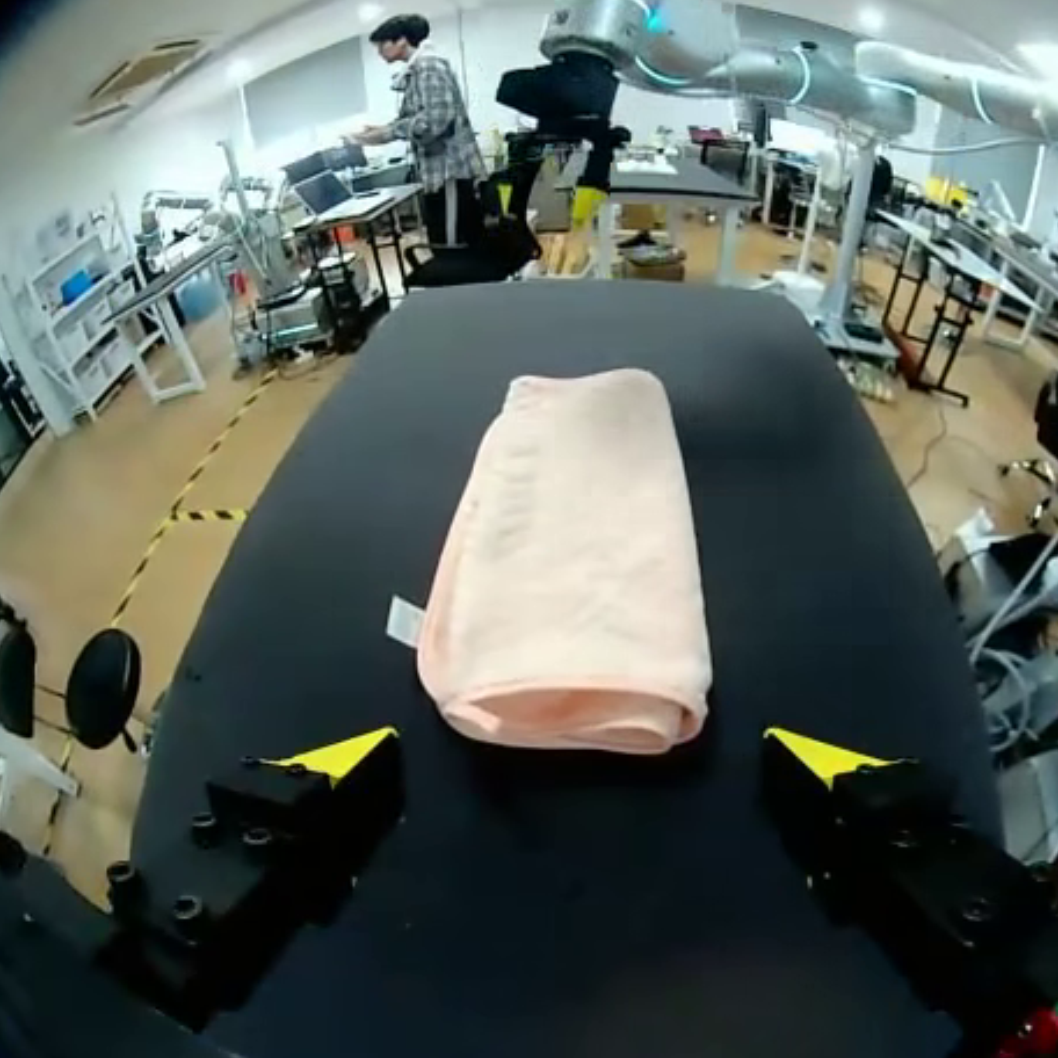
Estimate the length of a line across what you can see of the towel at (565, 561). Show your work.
Real span: about 18.9 cm
Edge pixels: (439, 561), (697, 561)
Span in the image = 697 - 439 = 258 px
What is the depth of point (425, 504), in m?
0.432
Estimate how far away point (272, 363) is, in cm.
215.6
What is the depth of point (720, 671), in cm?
32.5
